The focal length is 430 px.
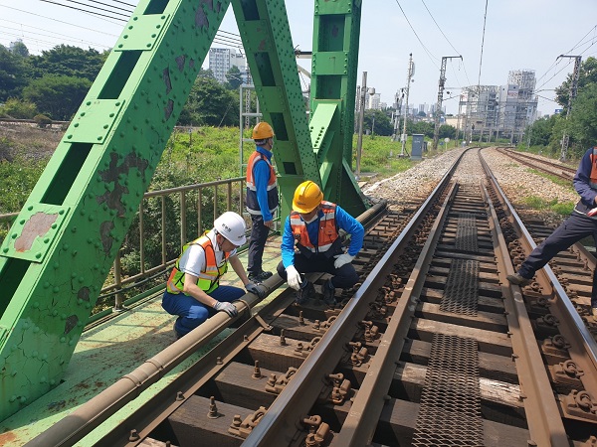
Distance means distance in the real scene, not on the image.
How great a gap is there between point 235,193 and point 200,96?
4212 centimetres

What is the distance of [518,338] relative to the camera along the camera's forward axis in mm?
3691

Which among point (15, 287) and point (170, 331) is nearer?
point (15, 287)

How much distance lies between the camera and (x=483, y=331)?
3.91 metres

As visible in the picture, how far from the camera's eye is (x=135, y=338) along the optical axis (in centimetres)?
386

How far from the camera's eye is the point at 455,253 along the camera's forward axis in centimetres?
657

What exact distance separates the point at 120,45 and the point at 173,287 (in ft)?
6.75

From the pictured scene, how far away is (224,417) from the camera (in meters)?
2.62

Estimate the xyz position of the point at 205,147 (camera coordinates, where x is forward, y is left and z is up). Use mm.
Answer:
(31672, 6858, 5611)

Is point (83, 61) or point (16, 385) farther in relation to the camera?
point (83, 61)

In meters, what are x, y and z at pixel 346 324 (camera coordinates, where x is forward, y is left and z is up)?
(3.75, -0.42, -0.88)

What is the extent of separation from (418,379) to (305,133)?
426 cm

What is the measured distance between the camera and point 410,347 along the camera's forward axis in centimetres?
361

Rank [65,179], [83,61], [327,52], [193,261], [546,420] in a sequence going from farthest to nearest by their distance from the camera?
1. [83,61]
2. [327,52]
3. [193,261]
4. [65,179]
5. [546,420]

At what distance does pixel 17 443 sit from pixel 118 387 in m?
0.66

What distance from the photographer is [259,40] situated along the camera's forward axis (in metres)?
5.15

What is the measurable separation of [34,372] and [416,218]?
7007 mm

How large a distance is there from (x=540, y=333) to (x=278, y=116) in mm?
4172

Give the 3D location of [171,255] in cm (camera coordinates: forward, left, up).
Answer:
(944, 279, -71)

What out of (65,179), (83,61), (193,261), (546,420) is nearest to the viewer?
(546,420)

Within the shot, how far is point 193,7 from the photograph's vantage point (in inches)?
137

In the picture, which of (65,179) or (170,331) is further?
(170,331)

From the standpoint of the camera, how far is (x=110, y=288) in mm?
4387
